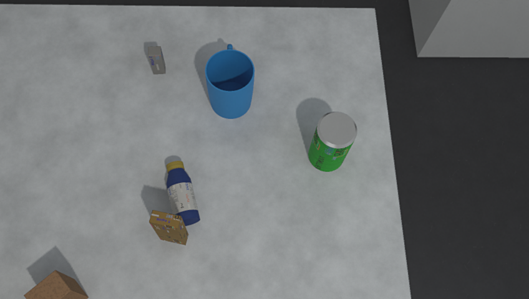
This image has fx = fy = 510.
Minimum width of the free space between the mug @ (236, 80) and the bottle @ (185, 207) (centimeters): 11.7 cm
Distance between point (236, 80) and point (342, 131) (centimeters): 25.5 cm
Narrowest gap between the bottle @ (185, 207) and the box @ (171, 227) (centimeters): 0.6 cm
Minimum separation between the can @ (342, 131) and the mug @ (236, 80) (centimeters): 13.3 cm
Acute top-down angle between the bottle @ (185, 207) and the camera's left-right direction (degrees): 75°
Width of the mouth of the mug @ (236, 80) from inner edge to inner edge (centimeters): 8.0 cm
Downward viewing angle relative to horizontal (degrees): 68°
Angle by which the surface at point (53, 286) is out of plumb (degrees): 90°
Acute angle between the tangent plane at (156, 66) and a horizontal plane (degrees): 90°
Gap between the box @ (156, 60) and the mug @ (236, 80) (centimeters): 9.6 cm
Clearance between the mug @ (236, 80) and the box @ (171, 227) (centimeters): 22.5 cm
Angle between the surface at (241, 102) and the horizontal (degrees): 89°
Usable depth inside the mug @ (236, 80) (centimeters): 10.5 cm
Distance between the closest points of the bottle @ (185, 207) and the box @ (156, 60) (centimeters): 19.6 cm
